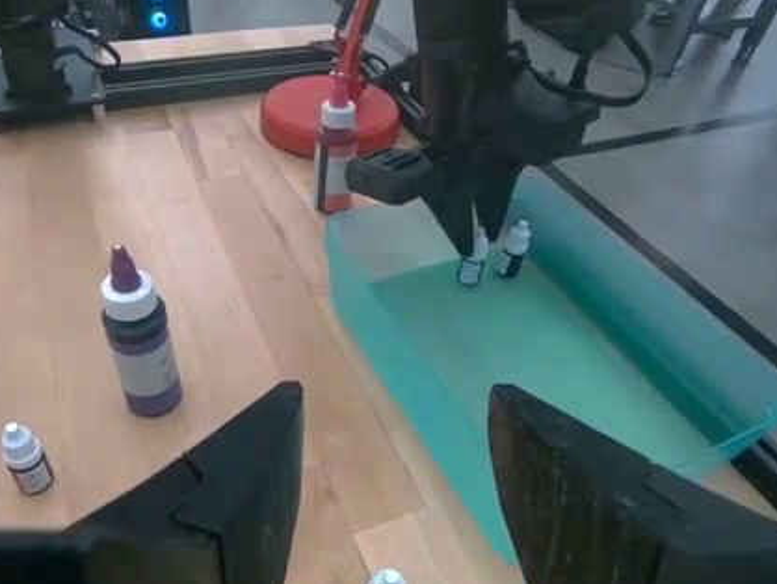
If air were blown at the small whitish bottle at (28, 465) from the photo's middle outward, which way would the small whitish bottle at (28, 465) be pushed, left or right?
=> Left
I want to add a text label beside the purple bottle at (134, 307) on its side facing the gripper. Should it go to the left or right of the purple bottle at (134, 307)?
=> Right
